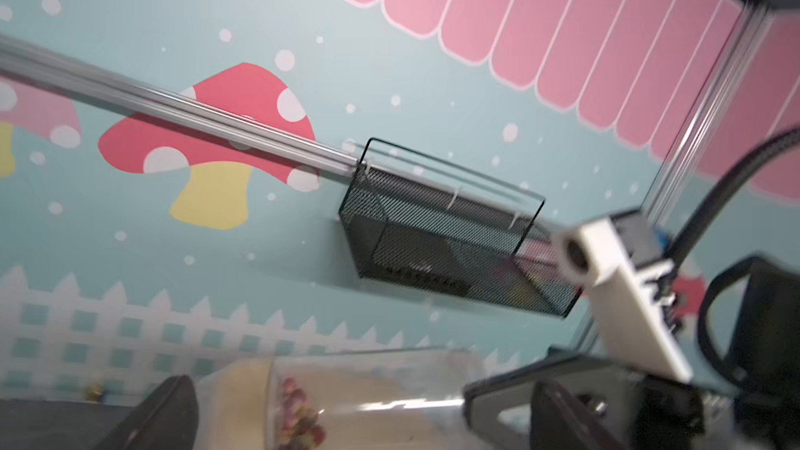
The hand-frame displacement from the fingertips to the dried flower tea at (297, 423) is 3 cm to the left, 11 cm down and 7 cm forward.
